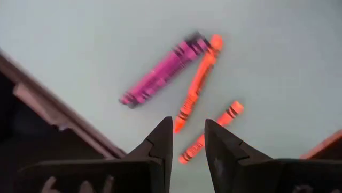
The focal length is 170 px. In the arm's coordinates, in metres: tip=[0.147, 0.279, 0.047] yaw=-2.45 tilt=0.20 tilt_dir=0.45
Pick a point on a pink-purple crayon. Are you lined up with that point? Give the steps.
Pink-purple crayon: pixel (163, 71)
Spot straight below the gripper: (194, 101)
Gap right in the image ~ -0.027 m
Gap up in the image ~ 0.027 m
Image right, in the arm's axes = (cos(yaw), sin(yaw)) = (cos(-2.45), sin(-2.45)) = (-0.770, -0.638)
Image up, in the arm's axes = (-sin(yaw), cos(yaw)) = (0.638, -0.770)
Move = gap right * image right + gap up * image up = -0.027 * (-0.770, -0.638) + 0.027 * (0.638, -0.770) = (0.038, -0.004) m
New position = tip + move = (0.147, 0.279) + (0.038, -0.004) = (0.185, 0.275) m
Distance to move = sqrt(0.038**2 + (-0.004)**2) = 0.038 m
Lined up (within 0.02 m)? 0.038 >= 0.02, so no
